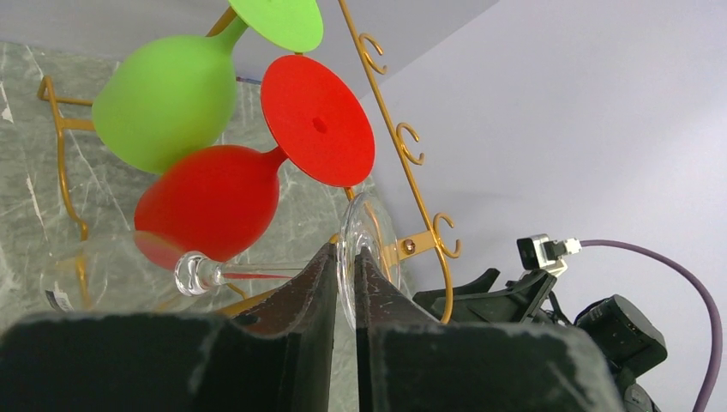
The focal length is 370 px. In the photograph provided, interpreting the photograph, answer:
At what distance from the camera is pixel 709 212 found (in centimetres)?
56.5

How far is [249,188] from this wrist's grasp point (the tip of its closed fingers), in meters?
0.11

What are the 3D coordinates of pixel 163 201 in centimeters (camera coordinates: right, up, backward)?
(-13.4, 0.5, -24.8)

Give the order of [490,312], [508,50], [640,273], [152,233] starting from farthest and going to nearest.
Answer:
[508,50]
[640,273]
[490,312]
[152,233]

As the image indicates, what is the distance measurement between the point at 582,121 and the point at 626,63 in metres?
0.11

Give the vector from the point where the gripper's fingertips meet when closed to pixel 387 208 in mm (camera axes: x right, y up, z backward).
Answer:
(64, 18, -735)

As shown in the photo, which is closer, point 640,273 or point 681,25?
point 681,25

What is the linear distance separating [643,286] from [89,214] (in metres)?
0.82

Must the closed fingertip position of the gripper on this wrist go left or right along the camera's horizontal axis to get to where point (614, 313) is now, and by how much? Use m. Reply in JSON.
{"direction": "right", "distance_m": 0.267}

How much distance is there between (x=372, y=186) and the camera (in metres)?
0.85

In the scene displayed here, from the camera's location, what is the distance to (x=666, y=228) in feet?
1.96

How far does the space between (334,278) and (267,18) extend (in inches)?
5.92

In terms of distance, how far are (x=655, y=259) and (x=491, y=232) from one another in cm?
27.1

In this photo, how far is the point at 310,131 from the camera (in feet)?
0.61

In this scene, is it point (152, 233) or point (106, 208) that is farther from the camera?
point (106, 208)

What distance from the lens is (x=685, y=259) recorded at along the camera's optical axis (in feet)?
1.93

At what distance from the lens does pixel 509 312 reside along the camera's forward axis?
38.1 cm

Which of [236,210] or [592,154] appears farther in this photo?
[592,154]

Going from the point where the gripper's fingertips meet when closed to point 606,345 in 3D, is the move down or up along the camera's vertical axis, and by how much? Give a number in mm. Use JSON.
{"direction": "down", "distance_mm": 124}

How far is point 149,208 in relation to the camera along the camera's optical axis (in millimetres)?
259

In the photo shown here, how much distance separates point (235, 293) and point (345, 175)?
0.37 meters

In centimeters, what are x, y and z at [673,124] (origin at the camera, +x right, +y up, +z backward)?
(48.9, 13.1, -57.5)

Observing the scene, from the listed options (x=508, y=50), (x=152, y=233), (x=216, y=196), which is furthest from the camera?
(x=508, y=50)

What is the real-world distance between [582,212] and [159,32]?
2.386 ft

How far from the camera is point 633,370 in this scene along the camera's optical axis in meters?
0.38

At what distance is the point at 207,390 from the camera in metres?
0.03

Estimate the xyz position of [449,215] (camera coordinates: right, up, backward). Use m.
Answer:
(0.189, -0.016, -0.806)
